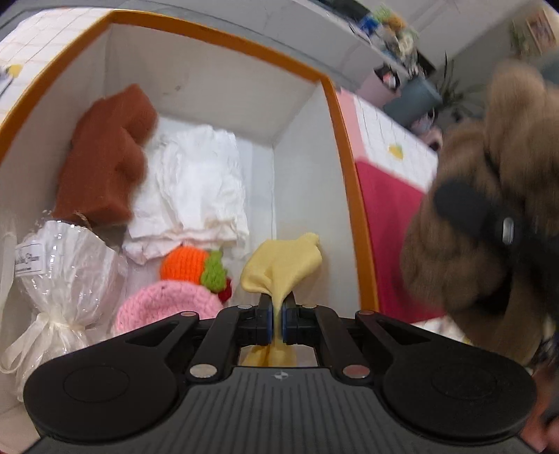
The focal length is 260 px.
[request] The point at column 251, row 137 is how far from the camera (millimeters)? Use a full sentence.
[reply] Seen from the camera, the point at column 251, row 137 lies at a depth of 252 millimeters.
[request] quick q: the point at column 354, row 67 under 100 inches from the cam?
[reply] yes
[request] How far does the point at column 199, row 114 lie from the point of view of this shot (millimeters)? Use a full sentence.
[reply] The point at column 199, row 114 lies at roughly 215 millimeters from the camera.
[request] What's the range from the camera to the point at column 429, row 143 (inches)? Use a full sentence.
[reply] The point at column 429, row 143 is at a depth of 53.2 inches.
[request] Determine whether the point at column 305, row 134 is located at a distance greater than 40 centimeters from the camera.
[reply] no
